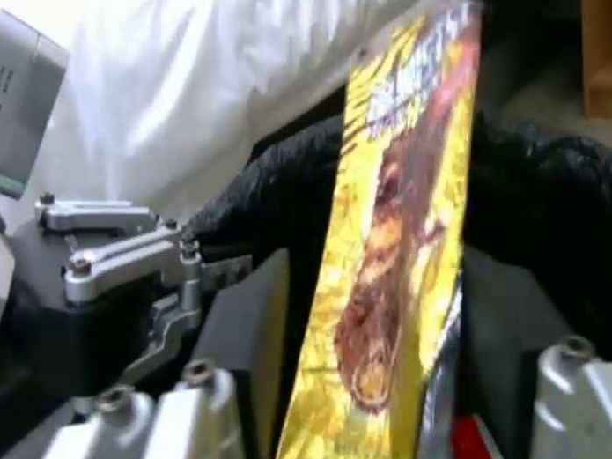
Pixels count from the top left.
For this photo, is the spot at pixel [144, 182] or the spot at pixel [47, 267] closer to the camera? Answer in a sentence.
That would be the spot at pixel [47, 267].
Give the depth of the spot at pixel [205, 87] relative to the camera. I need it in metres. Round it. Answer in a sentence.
The depth is 0.52 m.
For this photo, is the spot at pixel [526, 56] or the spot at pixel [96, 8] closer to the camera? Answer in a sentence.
The spot at pixel [96, 8] is closer.
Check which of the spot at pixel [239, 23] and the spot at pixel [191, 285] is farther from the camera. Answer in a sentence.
That's the spot at pixel [239, 23].
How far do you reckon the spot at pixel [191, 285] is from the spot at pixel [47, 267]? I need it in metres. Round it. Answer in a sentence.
The distance is about 0.05 m.
